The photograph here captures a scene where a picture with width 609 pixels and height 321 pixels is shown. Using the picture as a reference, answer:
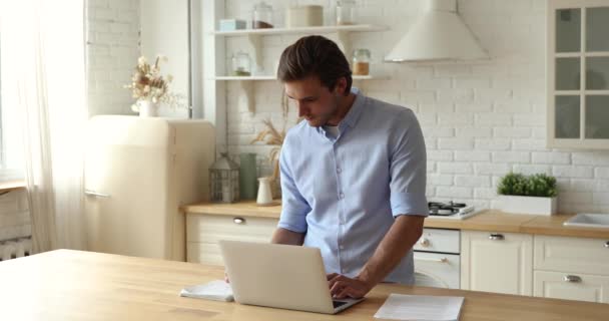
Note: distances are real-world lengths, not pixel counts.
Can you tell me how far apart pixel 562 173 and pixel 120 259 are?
2.69m

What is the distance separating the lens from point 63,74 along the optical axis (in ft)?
16.2

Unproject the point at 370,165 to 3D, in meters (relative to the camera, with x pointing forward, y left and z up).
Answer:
(2.75, -0.22, -0.02)

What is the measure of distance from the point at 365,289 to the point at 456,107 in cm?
264

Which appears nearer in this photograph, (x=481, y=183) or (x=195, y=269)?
(x=195, y=269)

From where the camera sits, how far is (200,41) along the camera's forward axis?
18.3ft

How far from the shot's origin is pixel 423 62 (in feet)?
16.3

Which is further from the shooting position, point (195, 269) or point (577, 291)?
point (577, 291)

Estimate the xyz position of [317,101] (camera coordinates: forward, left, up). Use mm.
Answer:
(2678, -42, 196)

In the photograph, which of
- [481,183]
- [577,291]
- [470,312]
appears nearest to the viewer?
[470,312]

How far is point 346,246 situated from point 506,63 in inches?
94.5

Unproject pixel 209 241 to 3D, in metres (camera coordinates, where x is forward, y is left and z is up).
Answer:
(5.05, 0.60, -0.51)

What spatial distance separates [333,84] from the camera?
267 cm

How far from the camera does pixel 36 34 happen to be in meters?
4.76

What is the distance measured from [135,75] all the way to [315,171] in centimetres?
266

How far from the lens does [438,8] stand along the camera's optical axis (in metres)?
4.72

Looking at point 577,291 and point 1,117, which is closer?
point 577,291

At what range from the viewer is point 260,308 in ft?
7.98

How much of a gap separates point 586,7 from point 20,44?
320 cm

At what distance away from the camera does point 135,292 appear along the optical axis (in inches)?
105

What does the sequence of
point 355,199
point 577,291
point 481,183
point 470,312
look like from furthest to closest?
1. point 481,183
2. point 577,291
3. point 355,199
4. point 470,312

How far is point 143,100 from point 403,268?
113 inches

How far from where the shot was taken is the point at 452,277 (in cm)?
436
